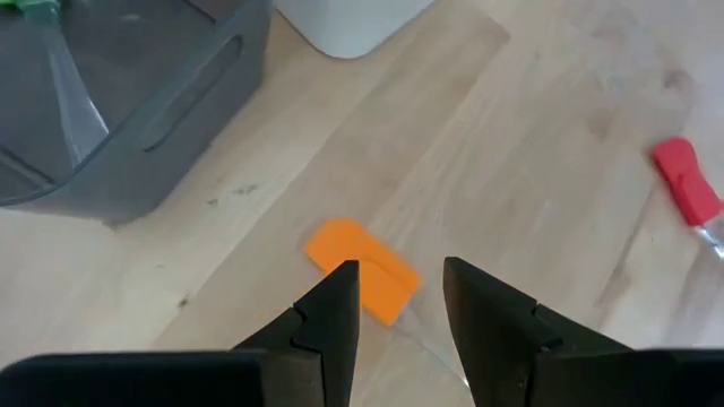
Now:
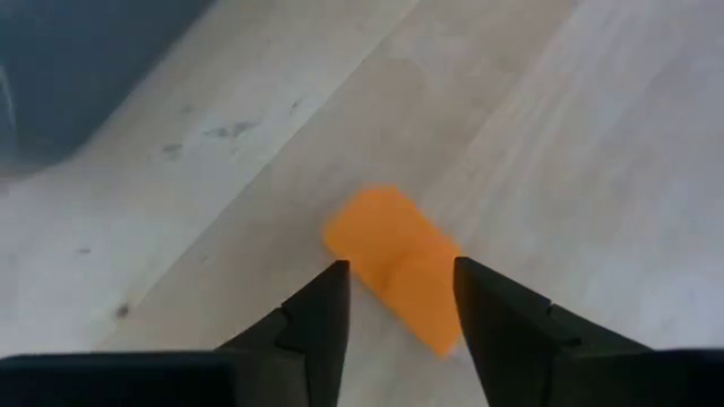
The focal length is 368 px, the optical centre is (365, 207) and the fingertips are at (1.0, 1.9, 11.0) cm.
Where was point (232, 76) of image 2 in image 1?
[246, 157]
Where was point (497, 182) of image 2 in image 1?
[418, 212]
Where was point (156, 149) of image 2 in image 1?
[202, 203]
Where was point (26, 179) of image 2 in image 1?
[126, 224]
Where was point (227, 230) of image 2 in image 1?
[245, 250]
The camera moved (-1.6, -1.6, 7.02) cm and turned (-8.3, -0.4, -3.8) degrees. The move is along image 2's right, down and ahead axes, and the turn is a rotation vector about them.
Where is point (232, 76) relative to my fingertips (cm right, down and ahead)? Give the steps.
Same point in image 1: (246, 157)
Lens distortion: small
With the camera's turn undone = (246, 157) rotated by (8.3, 0.4, 3.8) degrees = (250, 93)
Parallax in x = 250 - 232 = 18 px
Pixels from centre = 250 - 365 = -115 px
Depth = (focal length × move right - pixels from centre × move ahead) / parallax = (368 × (-1.6) - (-115) × 7.02) / 18 = (-588.8 - (-807.3)) / 18 = 218.5 / 18 = 12.1 cm
Right of the camera = (x - centre x) × depth / focal length = (232 - 365) × 12.1 / 368 = -4.4 cm
Down from the camera = (y - centre y) × depth / focal length = (76 - 207) × 12.1 / 368 = -4.3 cm
From the fingertips = (right, down, depth) - fingertips = (-4.4, -4.3, 12.1) - (1.0, 1.9, 11.0) = (-5.4, -6.2, 1.1) cm
Is that point where the fingertips would close? no
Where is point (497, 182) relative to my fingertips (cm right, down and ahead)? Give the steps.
Same point in image 1: (418, 212)
Lens distortion: small
With the camera's turn undone = (418, 212) rotated by (8.3, 0.4, 3.8) degrees = (422, 162)
Parallax in x = 422 - 497 = -75 px
Pixels from centre = 422 - 365 = 57 px
Depth = (focal length × move right - pixels from centre × move ahead) / parallax = (368 × (-1.6) - 57 × 7.02) / (-75) = (-588.8 - 400.14) / (-75) = -988.94 / (-75) = 13.2 cm
Right of the camera = (x - centre x) × depth / focal length = (497 - 365) × 13.2 / 368 = 4.7 cm
Down from the camera = (y - centre y) × depth / focal length = (182 - 207) × 13.2 / 368 = -0.9 cm
From the fingertips = (right, down, depth) - fingertips = (4.7, -0.9, 13.2) - (1.0, 1.9, 11.0) = (3.7, -2.8, 2.2) cm
Is that point where the fingertips would close? no
